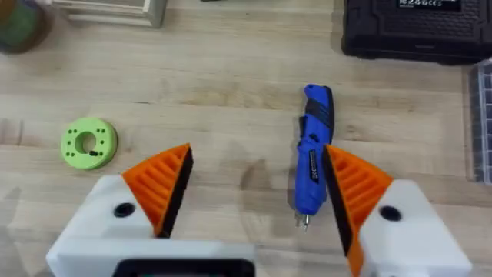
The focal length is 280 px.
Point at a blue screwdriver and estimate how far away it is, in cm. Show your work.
Location: (317, 122)
Edges: (310, 216), (319, 86)
Apparent size = sqrt((319 - 310)**2 + (216 - 86)**2) = 130 px
True size ~ 20.0 cm
Distance from the camera = focal length * true size / apparent size = 280 * 20.0 / 130 = 43.1 cm
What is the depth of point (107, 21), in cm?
52.0
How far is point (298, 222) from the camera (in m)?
0.45
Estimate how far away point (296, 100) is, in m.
0.48
